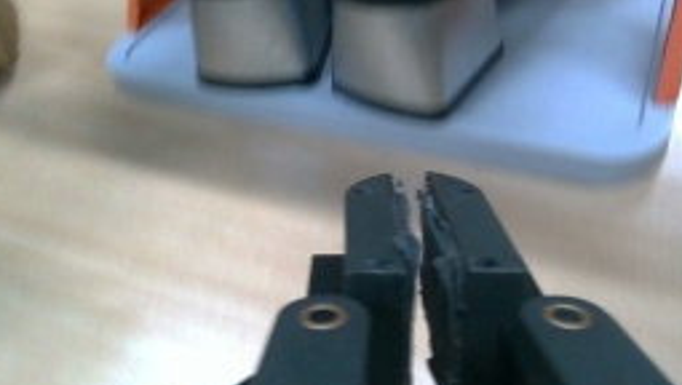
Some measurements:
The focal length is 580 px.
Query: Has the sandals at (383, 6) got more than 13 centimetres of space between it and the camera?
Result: yes
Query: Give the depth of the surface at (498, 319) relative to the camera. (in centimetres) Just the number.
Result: 7.4
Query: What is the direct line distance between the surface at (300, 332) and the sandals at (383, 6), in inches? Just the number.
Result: 5.3
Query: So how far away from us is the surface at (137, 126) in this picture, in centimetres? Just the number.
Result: 25.1
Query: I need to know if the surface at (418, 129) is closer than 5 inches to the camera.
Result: no
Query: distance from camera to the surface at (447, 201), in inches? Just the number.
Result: 3.6
